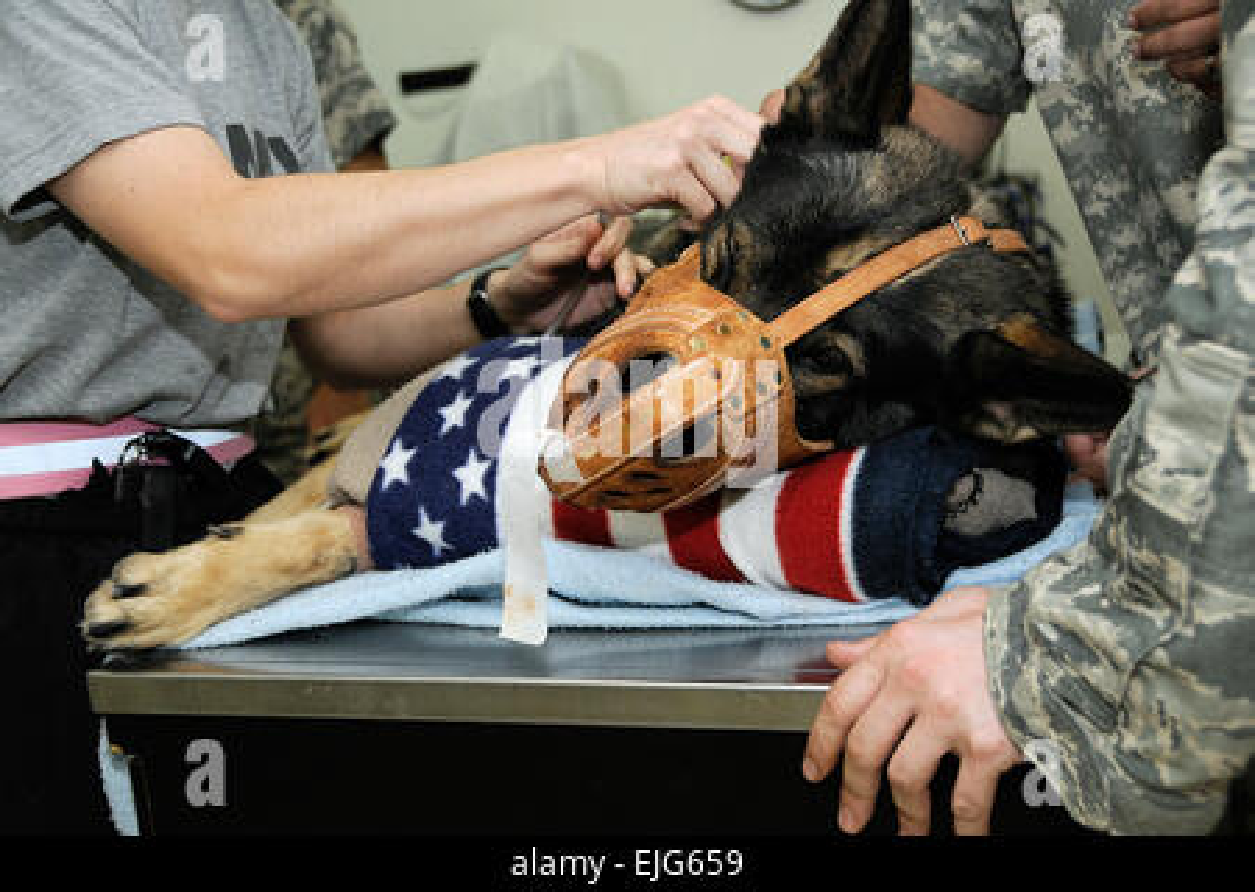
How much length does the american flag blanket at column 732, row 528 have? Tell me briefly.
Approximately 495 millimetres.
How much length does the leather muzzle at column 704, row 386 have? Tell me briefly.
Approximately 369 millimetres.
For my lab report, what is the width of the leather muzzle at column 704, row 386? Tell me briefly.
Looks like 155 millimetres.
